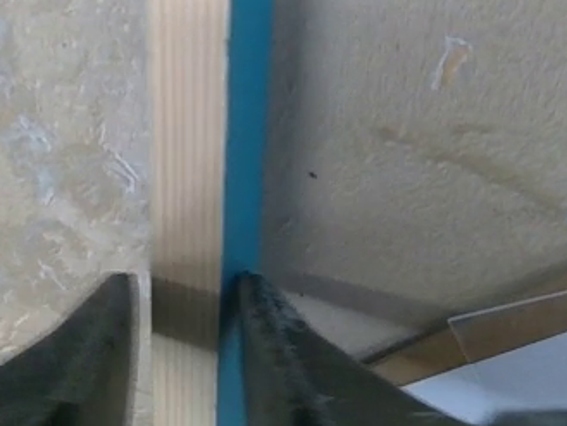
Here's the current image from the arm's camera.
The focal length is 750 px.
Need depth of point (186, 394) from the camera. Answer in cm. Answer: 15.6 centimetres
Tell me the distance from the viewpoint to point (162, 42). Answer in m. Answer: 0.125 metres
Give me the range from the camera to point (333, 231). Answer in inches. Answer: 5.9 inches
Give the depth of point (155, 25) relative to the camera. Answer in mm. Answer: 125 millimetres
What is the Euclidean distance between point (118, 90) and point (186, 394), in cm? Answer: 6.4 centimetres
